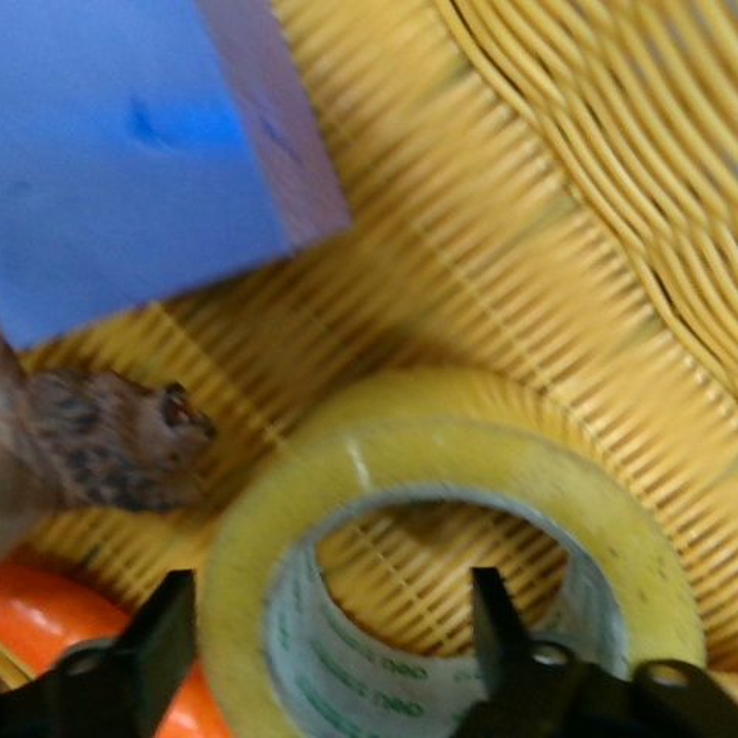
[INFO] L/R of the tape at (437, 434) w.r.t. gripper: right
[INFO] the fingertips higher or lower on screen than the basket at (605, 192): lower
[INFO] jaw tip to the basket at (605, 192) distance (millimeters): 124
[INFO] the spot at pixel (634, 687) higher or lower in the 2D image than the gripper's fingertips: lower
